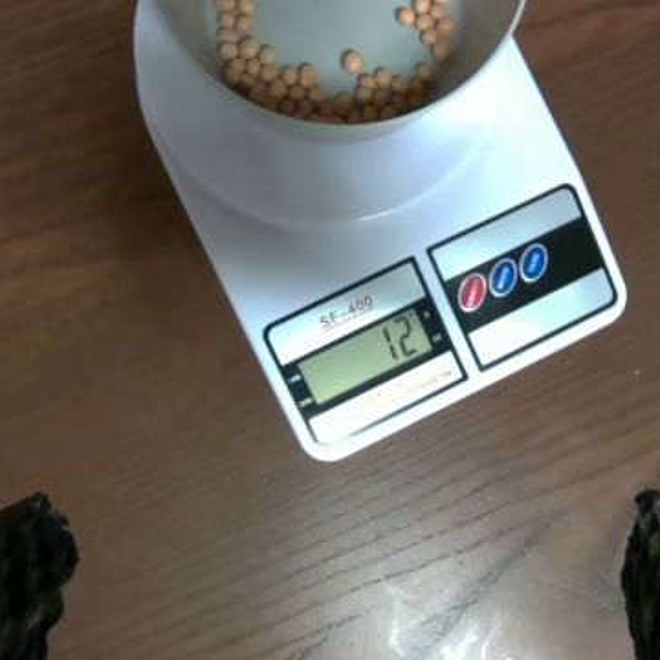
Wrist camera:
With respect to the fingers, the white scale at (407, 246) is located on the right.
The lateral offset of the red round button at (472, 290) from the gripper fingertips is 5cm right.
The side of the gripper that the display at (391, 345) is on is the right.
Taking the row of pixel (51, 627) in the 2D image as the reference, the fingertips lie above it.
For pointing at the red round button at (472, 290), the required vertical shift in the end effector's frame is down.
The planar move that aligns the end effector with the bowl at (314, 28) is 1cm left and 8cm up.
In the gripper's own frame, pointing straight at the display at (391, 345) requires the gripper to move down.
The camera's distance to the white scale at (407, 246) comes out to 24cm.
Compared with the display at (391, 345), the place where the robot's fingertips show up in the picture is lower.
